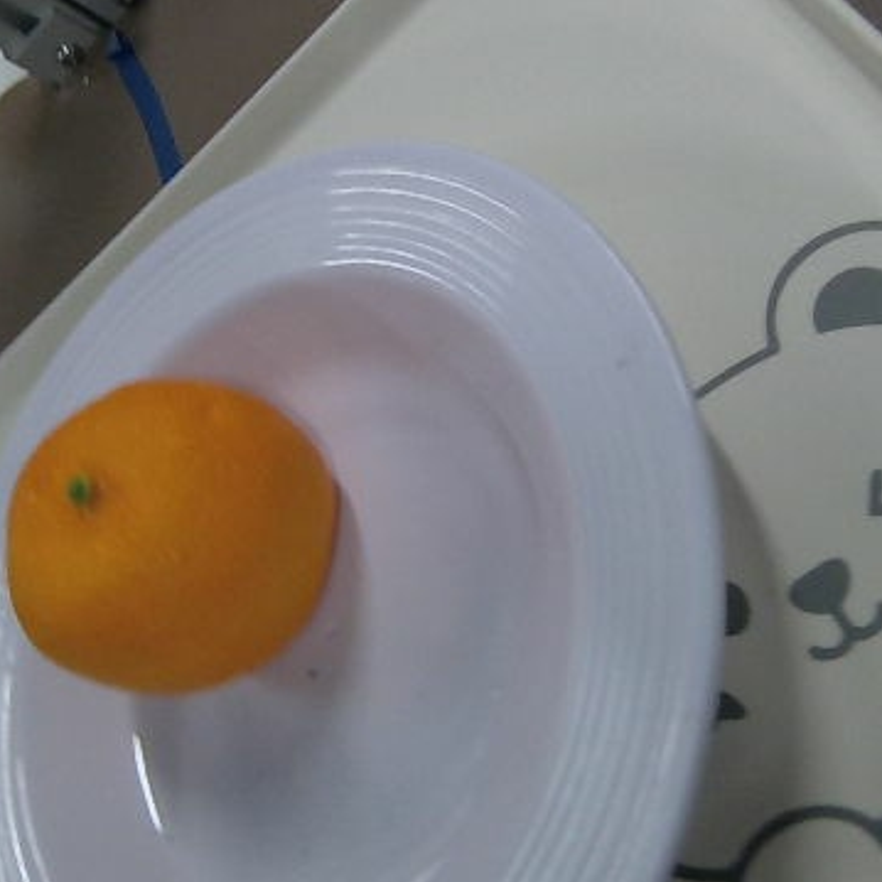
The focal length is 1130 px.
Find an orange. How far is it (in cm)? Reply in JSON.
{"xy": [173, 509], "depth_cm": 21.0}
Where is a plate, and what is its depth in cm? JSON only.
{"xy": [463, 413], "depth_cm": 23.1}
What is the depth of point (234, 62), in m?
0.37
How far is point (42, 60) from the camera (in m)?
0.42
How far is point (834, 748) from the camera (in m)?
0.19
